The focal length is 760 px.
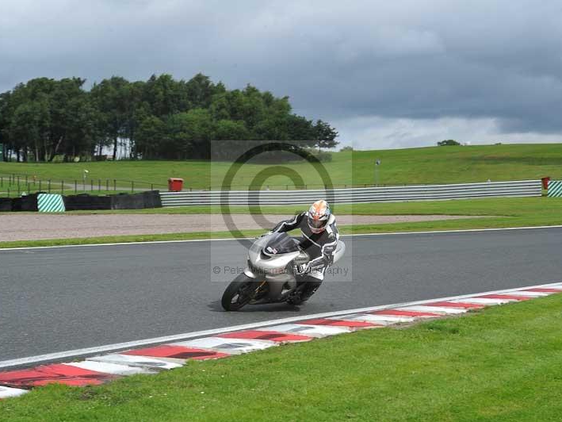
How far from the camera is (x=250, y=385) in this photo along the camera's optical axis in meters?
5.82

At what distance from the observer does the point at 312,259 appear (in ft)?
32.1

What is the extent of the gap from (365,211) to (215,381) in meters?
29.5

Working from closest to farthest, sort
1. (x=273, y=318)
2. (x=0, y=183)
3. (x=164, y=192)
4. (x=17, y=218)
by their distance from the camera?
(x=273, y=318), (x=17, y=218), (x=164, y=192), (x=0, y=183)

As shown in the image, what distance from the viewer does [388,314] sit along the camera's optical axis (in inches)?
375

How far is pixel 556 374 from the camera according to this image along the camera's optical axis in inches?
246

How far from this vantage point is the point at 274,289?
9750 millimetres

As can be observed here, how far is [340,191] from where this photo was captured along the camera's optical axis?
44123 millimetres

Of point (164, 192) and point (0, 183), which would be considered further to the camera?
point (0, 183)

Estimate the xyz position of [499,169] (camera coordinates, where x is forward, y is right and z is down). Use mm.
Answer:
(77864, 22327, -4247)

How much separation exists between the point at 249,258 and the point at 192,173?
70494 millimetres

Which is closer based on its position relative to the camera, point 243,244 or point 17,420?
point 17,420

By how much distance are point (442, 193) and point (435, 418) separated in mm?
41896

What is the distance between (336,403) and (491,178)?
2706 inches

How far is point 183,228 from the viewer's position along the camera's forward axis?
25.2 metres

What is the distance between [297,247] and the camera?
9.64 meters

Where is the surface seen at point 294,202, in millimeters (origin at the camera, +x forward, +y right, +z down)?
(43000, 759, -469)

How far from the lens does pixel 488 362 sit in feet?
21.9

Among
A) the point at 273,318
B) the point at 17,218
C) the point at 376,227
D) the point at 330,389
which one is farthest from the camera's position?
the point at 17,218

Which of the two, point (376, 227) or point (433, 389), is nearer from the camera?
point (433, 389)

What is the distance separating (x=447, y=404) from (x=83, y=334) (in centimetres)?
437

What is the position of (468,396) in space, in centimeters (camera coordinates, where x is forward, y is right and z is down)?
(562, 138, 136)

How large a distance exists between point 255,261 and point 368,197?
3481cm
